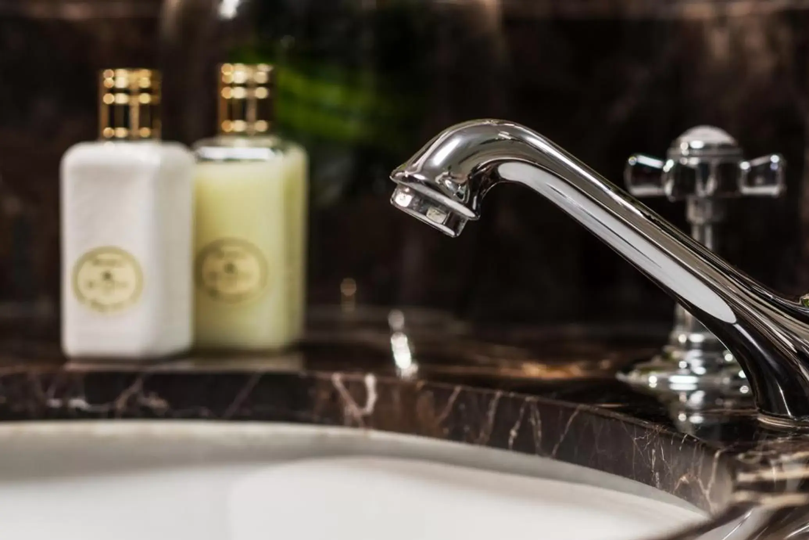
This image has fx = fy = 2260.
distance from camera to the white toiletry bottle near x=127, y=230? I'd say 98.1 cm.
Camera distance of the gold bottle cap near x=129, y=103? I'd say 98.6 cm.
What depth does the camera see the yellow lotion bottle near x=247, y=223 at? 102.5 cm or so.
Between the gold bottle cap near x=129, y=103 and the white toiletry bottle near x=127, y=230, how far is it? Roughly 5.6 cm.
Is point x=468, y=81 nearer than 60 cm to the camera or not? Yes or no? no
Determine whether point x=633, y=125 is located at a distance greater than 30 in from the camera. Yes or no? yes
